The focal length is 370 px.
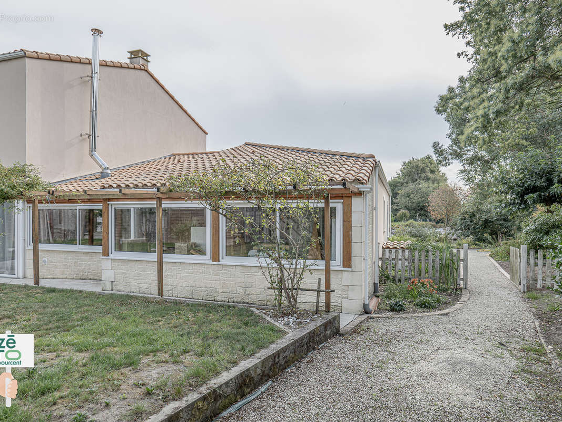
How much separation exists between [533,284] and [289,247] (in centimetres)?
742

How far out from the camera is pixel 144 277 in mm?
8875

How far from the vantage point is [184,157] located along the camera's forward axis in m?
14.2

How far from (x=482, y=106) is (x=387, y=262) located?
736cm

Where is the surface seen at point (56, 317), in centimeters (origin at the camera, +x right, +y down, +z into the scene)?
(-399, 190, 647)

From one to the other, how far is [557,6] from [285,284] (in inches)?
486

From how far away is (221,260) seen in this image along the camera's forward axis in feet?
26.9

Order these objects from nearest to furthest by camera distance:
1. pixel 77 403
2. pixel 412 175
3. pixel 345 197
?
pixel 77 403 → pixel 345 197 → pixel 412 175

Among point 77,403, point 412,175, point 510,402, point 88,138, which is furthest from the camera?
point 412,175

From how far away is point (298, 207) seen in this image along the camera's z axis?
6.88 meters

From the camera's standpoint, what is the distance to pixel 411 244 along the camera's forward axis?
12794mm

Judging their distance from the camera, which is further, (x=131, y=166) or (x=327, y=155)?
(x=131, y=166)

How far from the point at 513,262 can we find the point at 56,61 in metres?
15.9

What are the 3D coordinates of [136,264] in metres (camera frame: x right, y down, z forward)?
(-3.55, 1.31, 8.94)

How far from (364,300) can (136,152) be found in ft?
36.8

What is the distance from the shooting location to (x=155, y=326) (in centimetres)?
598

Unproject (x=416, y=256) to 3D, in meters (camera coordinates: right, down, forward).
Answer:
(3.74, 1.26, 10.12)

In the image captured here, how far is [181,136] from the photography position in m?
17.5

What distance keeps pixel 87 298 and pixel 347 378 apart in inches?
249

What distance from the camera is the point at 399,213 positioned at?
39874 millimetres

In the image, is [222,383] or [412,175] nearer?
[222,383]

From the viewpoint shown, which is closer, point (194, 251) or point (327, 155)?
point (194, 251)

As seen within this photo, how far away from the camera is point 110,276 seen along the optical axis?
30.0ft
